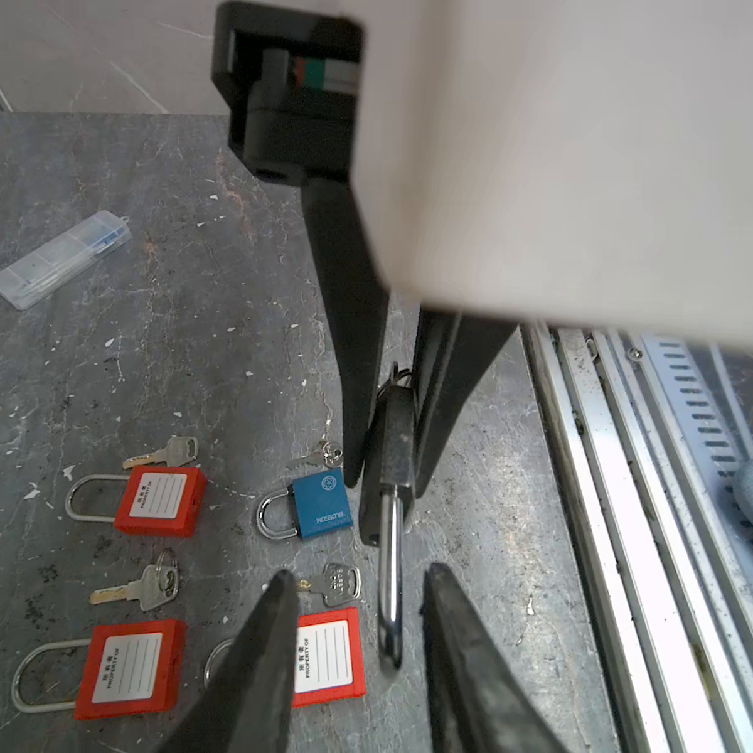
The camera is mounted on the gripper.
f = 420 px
Input: Do the gripper's fingertips sit within 35cm of the silver key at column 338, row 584, measured in a straight line? Reply YES or NO.
Output: YES
Input: What's the sideways direction that gets the gripper in line with the blue padlock?
Output: left
